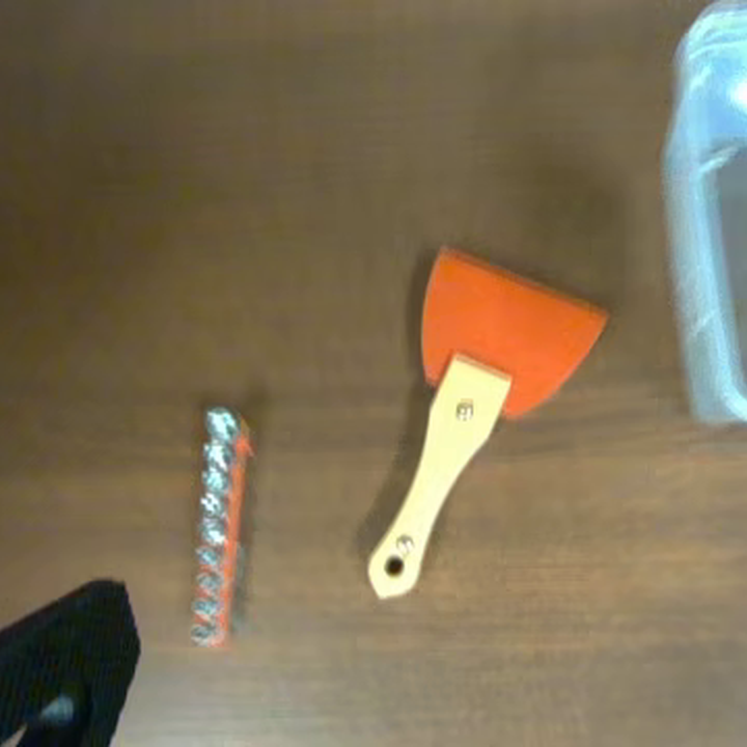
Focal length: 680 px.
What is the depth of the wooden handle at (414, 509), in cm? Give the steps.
Real size ≈ 12.7 cm
Opposite edges: (375, 588), (485, 368)
Size in pixels = √((485 - 375)² + (588 - 368)²) = 246 px
Depth = focal length · real size / size in pixels = 680 · 12.7 / 246 = 35.1 cm
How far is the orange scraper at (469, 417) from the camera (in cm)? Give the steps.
Real size ≈ 17.7 cm
Opposite edges: (397, 594), (525, 281)
Size in pixels = √((525 - 397)² + (594 - 281)²) = 338 px
Depth = focal length · real size / size in pixels = 680 · 17.7 / 338 = 35.6 cm
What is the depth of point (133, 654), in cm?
9.8
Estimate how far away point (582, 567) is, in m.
0.348
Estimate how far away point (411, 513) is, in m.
0.347
